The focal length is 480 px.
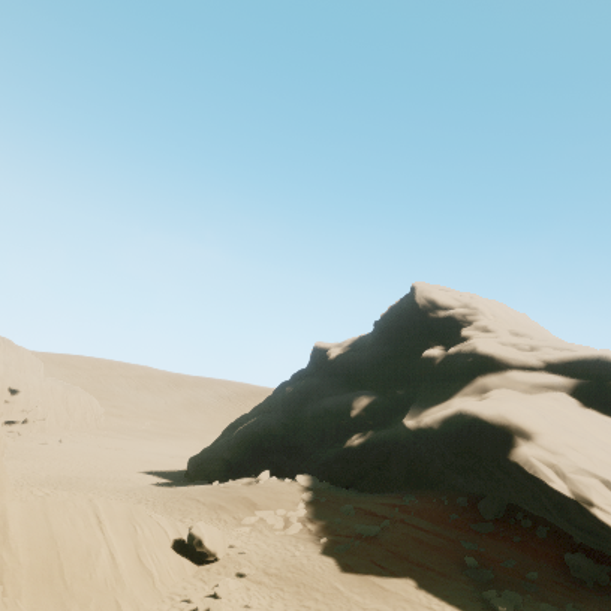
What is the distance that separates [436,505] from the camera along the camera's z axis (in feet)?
72.5

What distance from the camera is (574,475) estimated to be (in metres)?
17.6

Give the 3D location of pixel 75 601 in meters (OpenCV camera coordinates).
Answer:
(-6.18, 8.16, 13.48)

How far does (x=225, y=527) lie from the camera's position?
914 inches

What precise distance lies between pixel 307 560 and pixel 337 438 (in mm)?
14297

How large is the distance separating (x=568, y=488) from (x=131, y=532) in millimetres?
16850

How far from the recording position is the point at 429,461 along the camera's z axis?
25711mm

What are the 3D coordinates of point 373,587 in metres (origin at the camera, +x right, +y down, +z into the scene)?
(2.54, 10.33, 16.45)

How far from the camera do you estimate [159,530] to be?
19519mm

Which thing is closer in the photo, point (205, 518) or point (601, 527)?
point (601, 527)

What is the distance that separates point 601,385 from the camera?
25603 mm

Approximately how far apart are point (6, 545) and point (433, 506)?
16.8 m

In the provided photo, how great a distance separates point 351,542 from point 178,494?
1284cm

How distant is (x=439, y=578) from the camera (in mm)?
16657

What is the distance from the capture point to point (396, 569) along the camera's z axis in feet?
57.3

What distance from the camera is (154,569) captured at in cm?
1699

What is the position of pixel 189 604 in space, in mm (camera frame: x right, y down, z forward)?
(-3622, 9621, 15235)

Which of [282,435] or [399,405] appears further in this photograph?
[282,435]

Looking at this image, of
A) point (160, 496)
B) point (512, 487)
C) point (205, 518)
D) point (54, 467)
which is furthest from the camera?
point (54, 467)

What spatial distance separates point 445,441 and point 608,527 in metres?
9.39

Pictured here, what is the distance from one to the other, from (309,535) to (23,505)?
38.0 ft

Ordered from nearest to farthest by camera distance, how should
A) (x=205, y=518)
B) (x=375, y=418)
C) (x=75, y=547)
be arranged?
(x=75, y=547)
(x=205, y=518)
(x=375, y=418)

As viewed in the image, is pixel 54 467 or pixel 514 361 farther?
pixel 54 467
